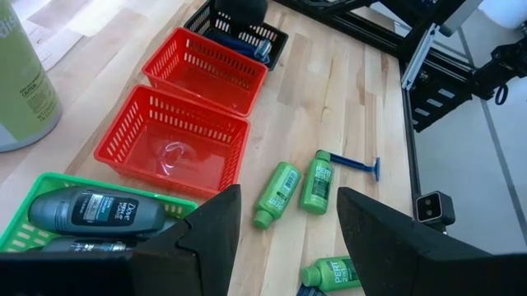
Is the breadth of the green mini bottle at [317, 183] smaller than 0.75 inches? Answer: no
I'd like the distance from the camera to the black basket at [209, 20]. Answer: ~19.1 inches
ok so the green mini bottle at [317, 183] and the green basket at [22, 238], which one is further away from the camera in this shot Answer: the green mini bottle
